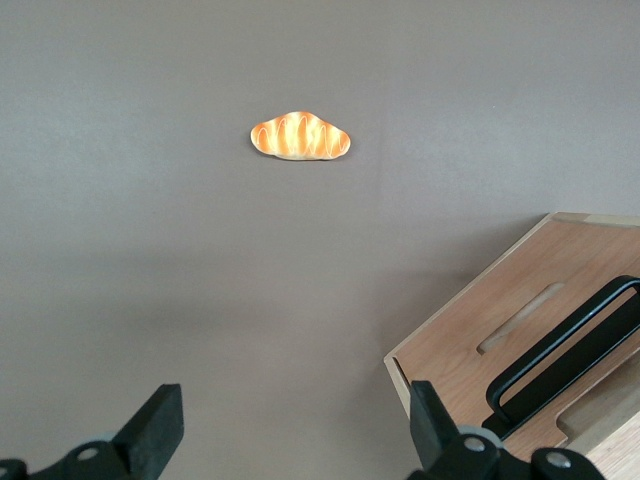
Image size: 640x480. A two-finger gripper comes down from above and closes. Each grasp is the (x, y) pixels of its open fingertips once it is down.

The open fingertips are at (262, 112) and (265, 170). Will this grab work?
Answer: No

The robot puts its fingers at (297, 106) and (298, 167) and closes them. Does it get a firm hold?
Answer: Yes

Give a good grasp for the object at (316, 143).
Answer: [[301, 106], [301, 168]]

